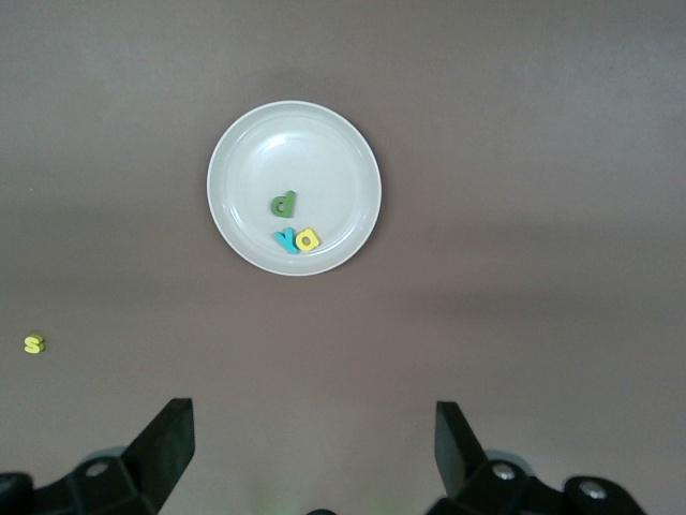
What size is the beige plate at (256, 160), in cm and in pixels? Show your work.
True span ≈ 19.9 cm
Edges: (294, 101), (294, 276)
Span in pixels = 276 − 101 = 175 px
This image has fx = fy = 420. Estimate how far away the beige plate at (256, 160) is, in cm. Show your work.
Distance = focal length × true span ÷ span in pixels = 420 × 19.9 ÷ 175 = 47.8 cm
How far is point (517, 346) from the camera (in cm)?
54.4
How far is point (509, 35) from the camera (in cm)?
44.1
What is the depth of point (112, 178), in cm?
49.6
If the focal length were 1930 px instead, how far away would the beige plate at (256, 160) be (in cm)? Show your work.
Distance = focal length × true span ÷ span in pixels = 1930 × 19.9 ÷ 175 = 219.5 cm
